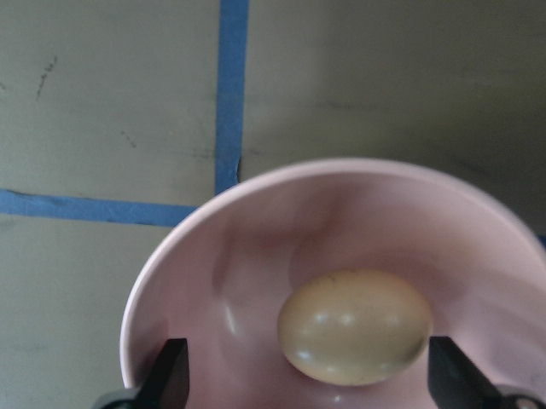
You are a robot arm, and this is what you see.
is the gripper right of the egg at <353, 327>
nope
How far from the camera would you say the egg at <353, 327> is?
13.1 centimetres
How far should the fingers shift up or down, in the wrist frame, to be in line with the egg at <353, 327>?
2.0 centimetres up
